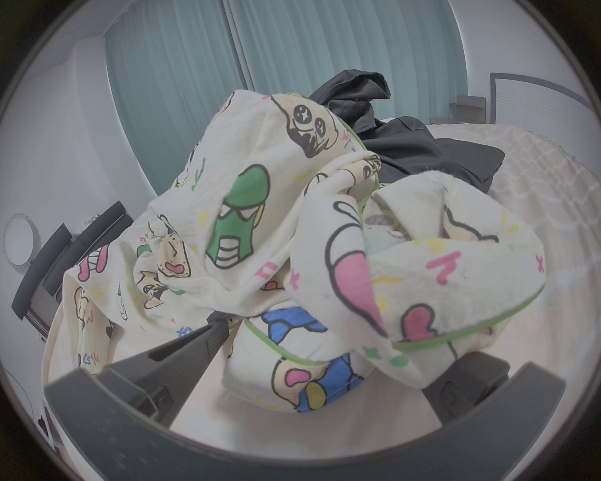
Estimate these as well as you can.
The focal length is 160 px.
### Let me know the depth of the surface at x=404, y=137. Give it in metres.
0.126

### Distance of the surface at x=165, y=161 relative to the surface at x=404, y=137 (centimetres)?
211.0

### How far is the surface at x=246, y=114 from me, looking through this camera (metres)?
0.061

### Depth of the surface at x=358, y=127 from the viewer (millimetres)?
150

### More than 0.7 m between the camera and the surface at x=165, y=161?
yes

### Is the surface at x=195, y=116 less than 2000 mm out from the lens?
yes

